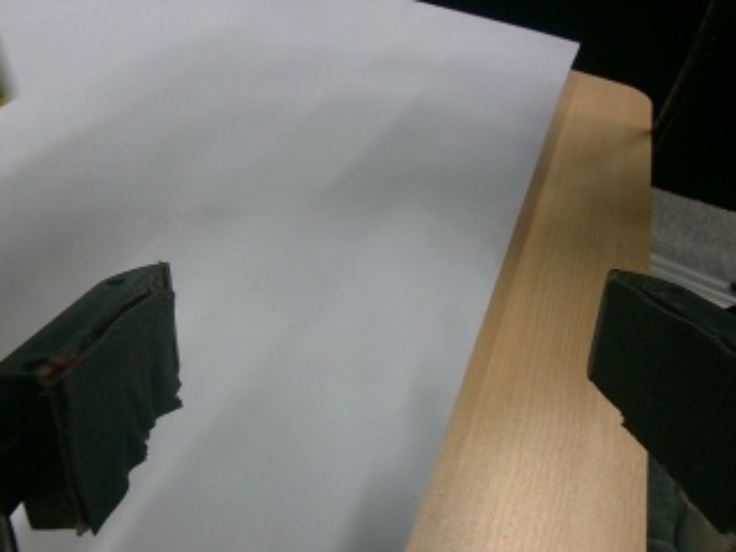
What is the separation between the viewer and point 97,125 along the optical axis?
25.4cm

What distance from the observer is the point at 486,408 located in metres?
0.198

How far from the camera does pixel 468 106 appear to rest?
33.0cm

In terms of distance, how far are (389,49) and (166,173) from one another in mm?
216

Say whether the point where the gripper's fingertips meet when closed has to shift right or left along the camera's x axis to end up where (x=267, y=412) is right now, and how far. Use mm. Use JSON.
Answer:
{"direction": "left", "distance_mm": 35}

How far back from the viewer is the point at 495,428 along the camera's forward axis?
0.192m

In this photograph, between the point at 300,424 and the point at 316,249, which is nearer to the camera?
the point at 300,424

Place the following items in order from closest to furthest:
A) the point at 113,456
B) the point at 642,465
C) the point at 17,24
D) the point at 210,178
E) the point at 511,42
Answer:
the point at 113,456 < the point at 642,465 < the point at 210,178 < the point at 17,24 < the point at 511,42

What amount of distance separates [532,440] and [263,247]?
5.17 inches

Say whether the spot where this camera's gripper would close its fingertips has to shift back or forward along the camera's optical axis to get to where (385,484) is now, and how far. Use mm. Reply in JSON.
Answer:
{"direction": "forward", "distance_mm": 37}

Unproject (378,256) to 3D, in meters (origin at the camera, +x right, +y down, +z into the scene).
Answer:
(0.004, -0.009, 0.219)

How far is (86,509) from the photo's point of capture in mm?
65

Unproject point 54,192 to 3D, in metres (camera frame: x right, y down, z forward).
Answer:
(-0.141, -0.038, 0.215)

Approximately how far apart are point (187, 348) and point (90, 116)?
0.167 m

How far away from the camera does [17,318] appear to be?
6.59 inches

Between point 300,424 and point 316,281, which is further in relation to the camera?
point 316,281

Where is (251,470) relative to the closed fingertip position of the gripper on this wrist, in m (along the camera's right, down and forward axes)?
(-0.037, 0.050, 0.033)

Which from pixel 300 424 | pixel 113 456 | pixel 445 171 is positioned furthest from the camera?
pixel 445 171

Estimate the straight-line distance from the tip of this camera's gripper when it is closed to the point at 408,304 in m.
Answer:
0.090

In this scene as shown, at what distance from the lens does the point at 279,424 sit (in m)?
0.158

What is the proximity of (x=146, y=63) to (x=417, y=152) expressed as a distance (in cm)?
18.2

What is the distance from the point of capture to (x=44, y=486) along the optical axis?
62mm

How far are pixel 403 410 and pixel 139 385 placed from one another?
0.350 ft

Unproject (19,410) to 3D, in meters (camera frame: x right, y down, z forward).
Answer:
(-0.043, 0.017, 0.059)

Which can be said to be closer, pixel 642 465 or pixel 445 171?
pixel 642 465

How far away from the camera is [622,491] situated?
0.182m

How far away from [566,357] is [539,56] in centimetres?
28.6
